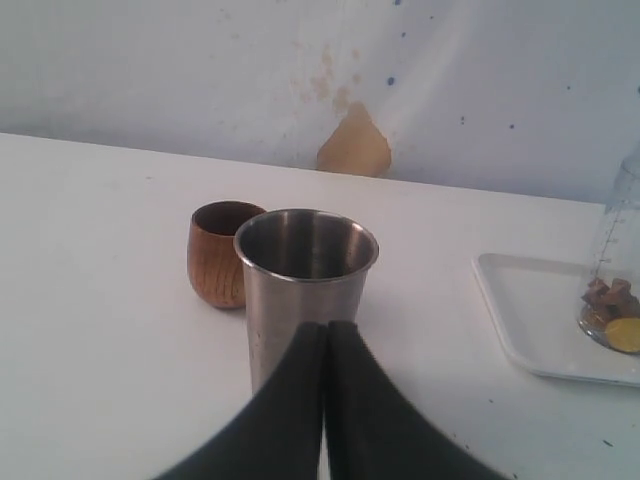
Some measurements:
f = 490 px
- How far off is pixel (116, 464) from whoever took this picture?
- 287 mm.
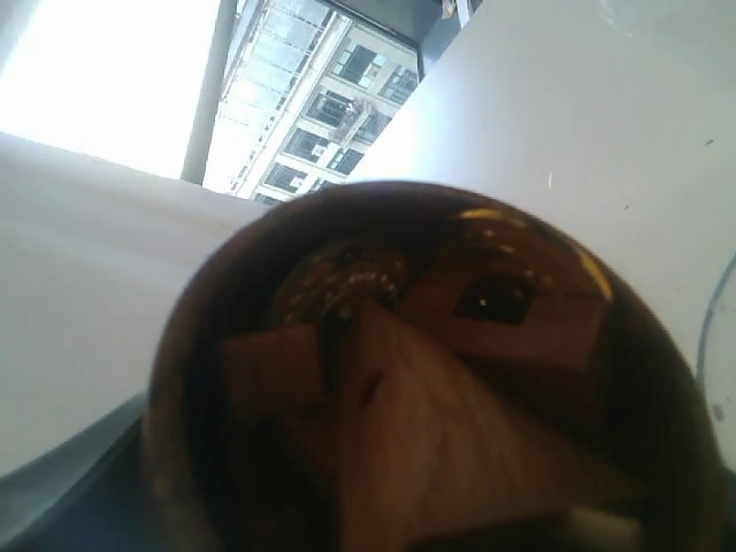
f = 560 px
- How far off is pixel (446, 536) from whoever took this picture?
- 62 mm.
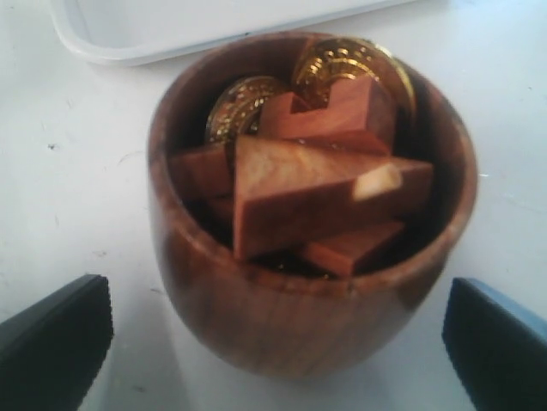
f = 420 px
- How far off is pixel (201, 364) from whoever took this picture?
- 132 mm.
